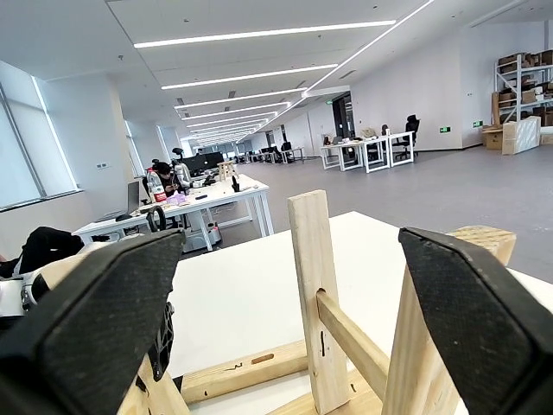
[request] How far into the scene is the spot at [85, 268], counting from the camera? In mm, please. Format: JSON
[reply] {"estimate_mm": 62}
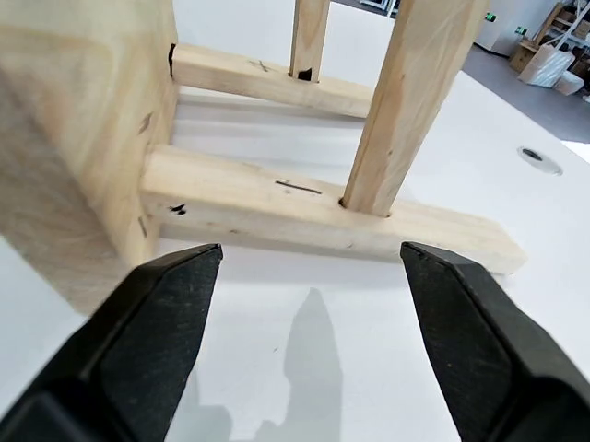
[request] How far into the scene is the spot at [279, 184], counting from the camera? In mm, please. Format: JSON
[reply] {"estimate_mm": 145}
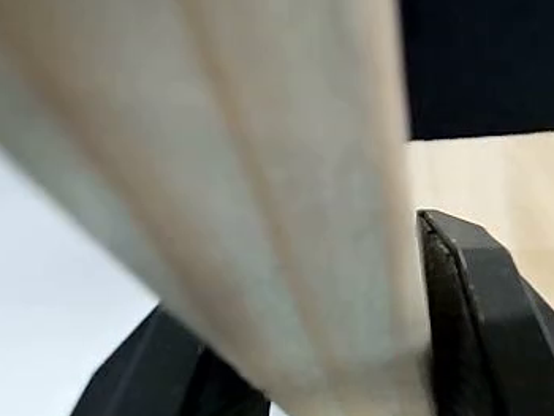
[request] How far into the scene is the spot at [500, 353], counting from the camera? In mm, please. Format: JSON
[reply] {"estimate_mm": 55}
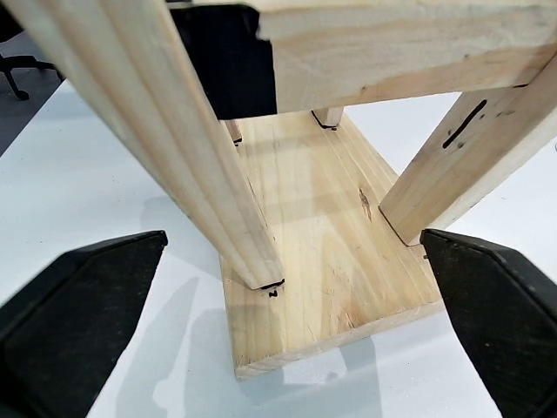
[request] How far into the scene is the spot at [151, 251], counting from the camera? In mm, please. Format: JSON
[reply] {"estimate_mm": 89}
